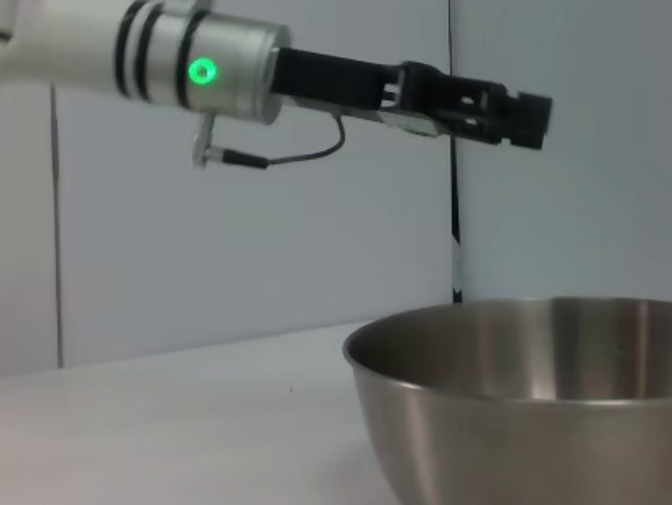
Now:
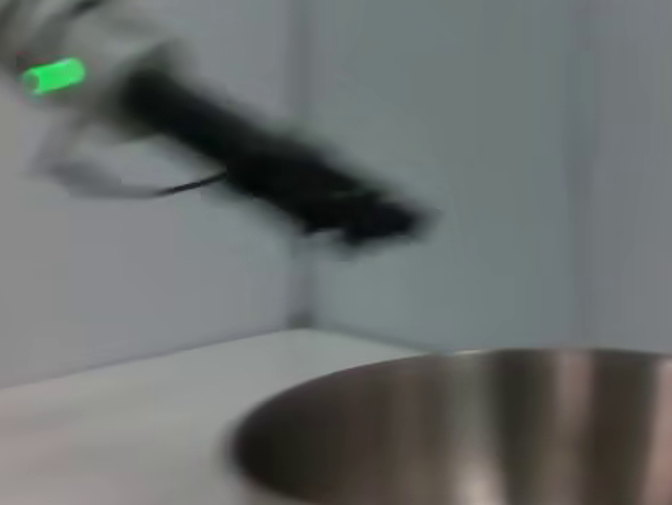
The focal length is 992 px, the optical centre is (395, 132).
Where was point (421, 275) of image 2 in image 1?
[611, 257]
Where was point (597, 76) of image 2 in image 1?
out of view
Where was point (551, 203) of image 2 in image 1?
out of view
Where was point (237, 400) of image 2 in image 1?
hidden
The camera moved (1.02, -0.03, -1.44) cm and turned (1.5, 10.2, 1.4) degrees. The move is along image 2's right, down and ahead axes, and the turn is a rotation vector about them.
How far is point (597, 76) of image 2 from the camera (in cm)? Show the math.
Same point in image 1: out of view, so can't triangulate
Depth by eye ~ 72.4 cm
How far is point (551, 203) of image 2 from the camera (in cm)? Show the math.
Same point in image 1: out of view, so can't triangulate
Depth by eye ~ 75.9 cm
